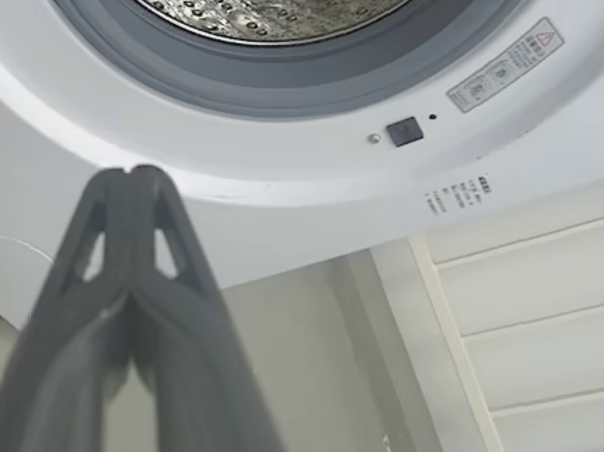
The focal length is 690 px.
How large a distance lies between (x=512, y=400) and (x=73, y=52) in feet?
5.965

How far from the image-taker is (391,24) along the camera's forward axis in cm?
51.6

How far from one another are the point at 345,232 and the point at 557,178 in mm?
164

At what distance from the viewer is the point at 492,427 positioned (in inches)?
80.83

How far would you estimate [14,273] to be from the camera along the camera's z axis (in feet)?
2.138

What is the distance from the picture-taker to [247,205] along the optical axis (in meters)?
0.580

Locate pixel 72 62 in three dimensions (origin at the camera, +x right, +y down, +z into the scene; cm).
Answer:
(-17.1, -12.2, 48.8)

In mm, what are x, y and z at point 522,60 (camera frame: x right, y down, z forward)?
(149, -116, 506)

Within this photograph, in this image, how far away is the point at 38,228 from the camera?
600 millimetres

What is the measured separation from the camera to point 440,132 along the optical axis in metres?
0.549

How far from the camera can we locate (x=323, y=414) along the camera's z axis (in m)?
1.614

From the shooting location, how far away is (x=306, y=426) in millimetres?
1500

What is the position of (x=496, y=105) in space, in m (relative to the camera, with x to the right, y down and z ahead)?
(0.138, -0.089, 0.532)

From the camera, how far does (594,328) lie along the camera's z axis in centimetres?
195.5
